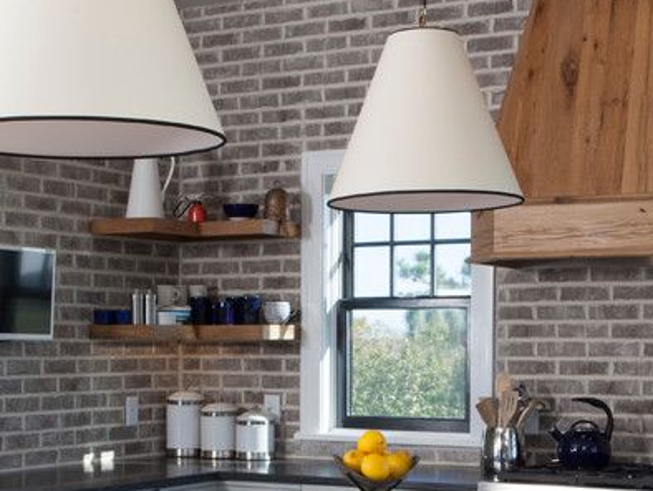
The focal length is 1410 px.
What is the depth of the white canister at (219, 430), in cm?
610.2
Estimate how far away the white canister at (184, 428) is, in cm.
618.0
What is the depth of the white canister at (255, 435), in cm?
602.0
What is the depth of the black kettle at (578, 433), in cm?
510.9
